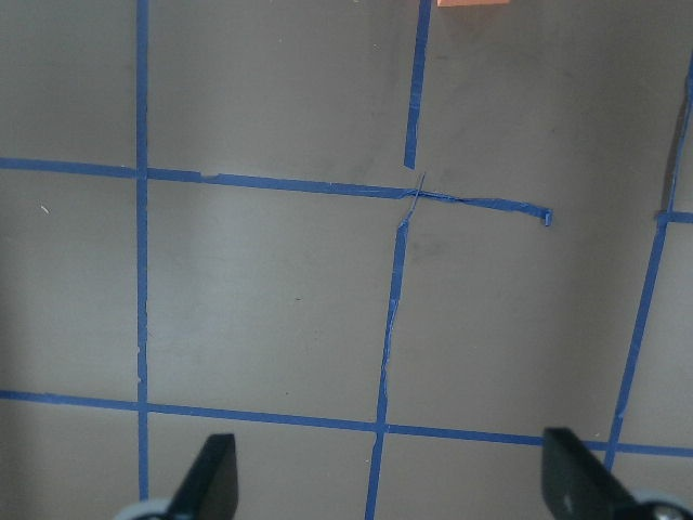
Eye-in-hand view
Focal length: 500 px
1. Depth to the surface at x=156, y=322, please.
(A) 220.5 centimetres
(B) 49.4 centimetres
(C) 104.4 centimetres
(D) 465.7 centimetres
B
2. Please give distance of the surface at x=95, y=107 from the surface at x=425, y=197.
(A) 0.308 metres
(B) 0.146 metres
A
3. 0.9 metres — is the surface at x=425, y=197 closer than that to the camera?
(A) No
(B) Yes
B
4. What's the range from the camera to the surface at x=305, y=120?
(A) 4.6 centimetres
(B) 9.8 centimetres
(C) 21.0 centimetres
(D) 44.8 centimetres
D
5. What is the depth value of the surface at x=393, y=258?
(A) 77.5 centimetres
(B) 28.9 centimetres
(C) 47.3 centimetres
C
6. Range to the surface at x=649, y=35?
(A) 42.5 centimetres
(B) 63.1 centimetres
A
